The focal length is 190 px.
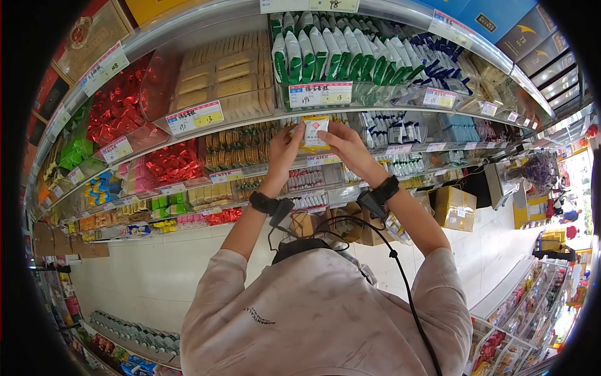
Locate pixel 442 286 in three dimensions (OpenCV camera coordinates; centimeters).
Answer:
(22.0, 16.1, 24.5)

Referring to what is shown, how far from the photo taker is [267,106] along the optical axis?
13.22 inches

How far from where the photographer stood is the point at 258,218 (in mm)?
407

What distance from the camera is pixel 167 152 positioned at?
19.37 inches

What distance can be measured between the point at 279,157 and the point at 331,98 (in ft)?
0.575

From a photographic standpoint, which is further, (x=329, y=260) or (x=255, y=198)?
(x=329, y=260)

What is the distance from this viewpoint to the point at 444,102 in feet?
1.080

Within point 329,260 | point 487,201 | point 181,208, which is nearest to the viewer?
point 329,260

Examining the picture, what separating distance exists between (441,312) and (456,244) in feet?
6.667

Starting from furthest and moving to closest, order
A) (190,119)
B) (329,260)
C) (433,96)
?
(329,260) > (433,96) > (190,119)

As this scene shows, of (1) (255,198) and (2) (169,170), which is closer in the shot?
(1) (255,198)

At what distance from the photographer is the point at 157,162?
0.486 meters

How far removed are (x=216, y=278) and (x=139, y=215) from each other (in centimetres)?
87.1

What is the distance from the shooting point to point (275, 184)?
1.321ft

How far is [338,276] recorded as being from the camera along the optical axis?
474mm

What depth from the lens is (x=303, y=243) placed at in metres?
0.602

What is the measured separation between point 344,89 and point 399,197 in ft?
0.801

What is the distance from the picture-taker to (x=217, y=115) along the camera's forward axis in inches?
10.49

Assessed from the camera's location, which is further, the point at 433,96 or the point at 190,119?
the point at 433,96

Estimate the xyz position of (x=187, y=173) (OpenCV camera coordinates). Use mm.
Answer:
(-424, -63, 540)

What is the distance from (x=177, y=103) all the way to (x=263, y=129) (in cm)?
34.6

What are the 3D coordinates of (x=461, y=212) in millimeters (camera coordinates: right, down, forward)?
(1113, 149, 1136)

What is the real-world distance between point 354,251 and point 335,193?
633 mm
